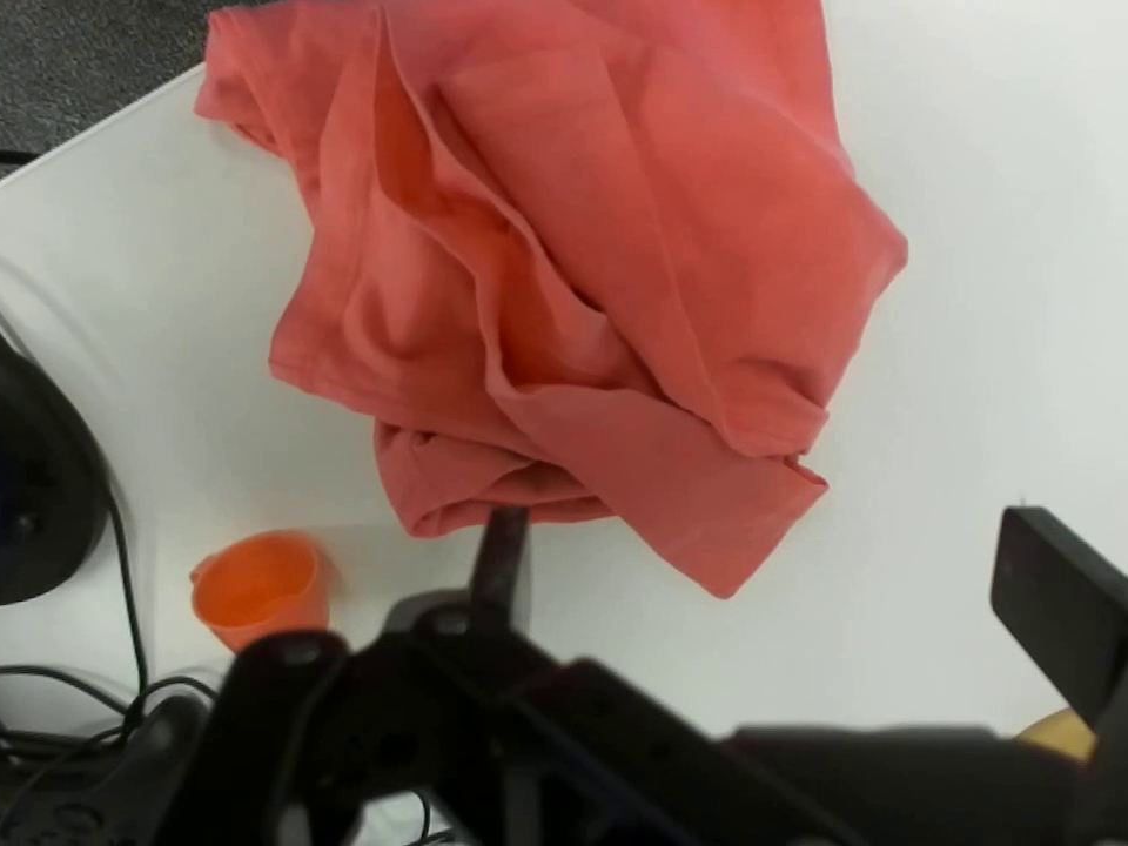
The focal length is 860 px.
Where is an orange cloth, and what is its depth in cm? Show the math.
Pixel: (606, 256)
Endpoints: (294, 298), (874, 298)
Span in the image = 874 - 294 = 580 px
Actual span ≈ 19.0 cm
Depth = focal length * actual span / span in the image = 860 * 19.0 / 580 = 28.2 cm
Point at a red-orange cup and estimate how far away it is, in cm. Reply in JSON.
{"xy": [262, 579], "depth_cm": 41.5}
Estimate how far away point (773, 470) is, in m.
0.309
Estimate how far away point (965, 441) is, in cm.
40.4
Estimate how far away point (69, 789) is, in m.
0.466
